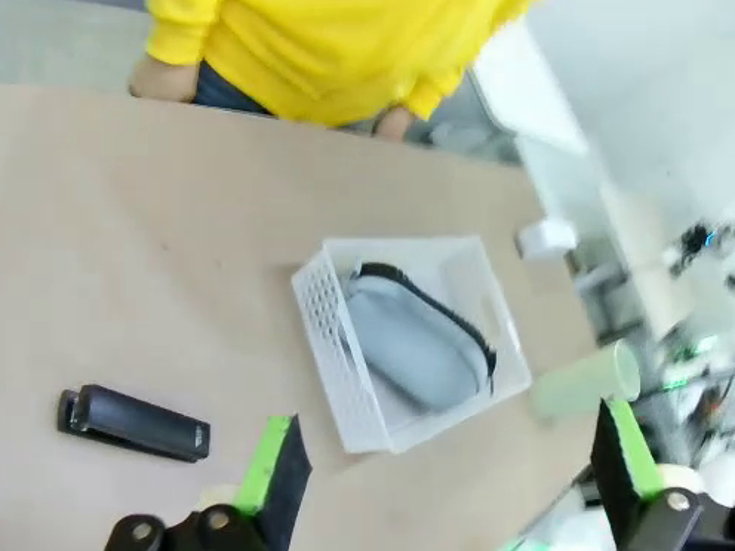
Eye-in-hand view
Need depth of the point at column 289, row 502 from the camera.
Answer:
121mm
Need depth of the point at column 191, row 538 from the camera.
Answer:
95mm
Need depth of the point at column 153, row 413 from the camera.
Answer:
362mm
